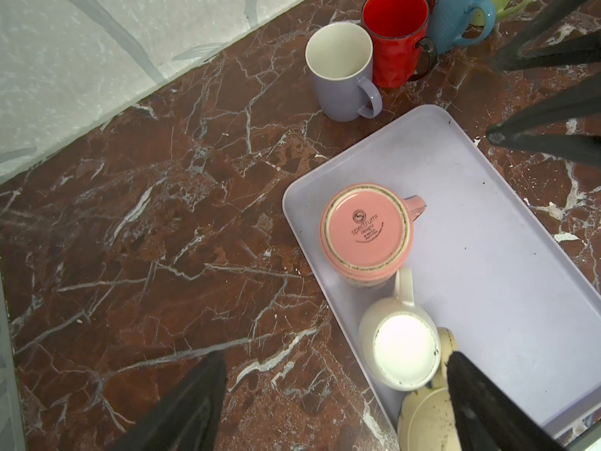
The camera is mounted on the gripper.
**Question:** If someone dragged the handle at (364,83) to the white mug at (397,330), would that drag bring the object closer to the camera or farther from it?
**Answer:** closer

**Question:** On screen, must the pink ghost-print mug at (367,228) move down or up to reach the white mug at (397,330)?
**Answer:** down

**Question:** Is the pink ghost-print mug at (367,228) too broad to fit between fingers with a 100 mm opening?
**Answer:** no

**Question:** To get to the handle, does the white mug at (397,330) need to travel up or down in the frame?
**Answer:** up

